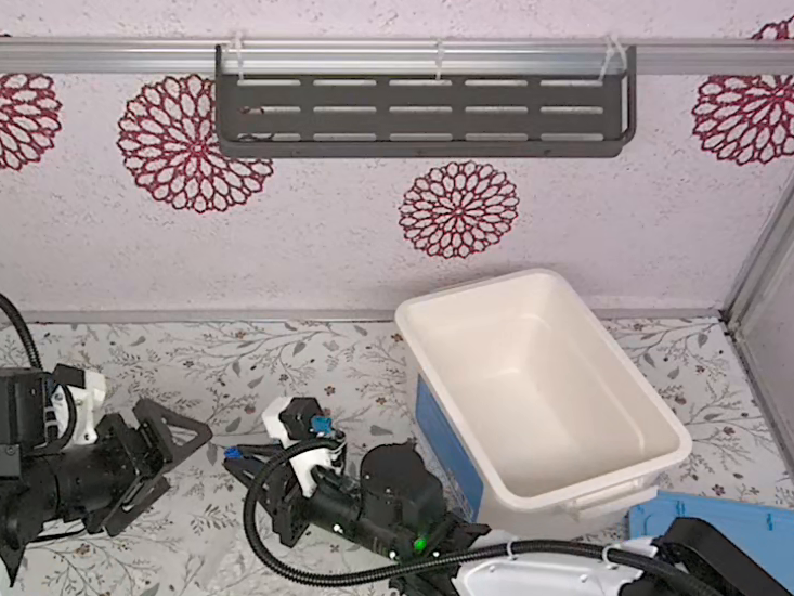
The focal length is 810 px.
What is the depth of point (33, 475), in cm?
62.6
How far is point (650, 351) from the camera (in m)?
1.20
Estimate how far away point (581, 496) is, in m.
0.85
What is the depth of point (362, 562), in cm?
98.1
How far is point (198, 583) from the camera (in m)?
0.96
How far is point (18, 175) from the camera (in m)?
1.09
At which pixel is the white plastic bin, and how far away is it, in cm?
(542, 423), 111.7 cm
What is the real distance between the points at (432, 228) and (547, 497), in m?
0.49
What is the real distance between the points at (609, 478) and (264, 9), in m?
0.65
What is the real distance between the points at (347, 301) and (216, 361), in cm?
23.2
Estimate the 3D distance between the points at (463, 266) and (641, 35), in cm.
39.6
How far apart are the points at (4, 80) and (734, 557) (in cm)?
94.0
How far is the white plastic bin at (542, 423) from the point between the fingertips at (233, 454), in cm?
49.4
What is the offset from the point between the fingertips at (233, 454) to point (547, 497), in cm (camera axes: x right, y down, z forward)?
32.5, 4.7, 1.8
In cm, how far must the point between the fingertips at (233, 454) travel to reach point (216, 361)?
38.5
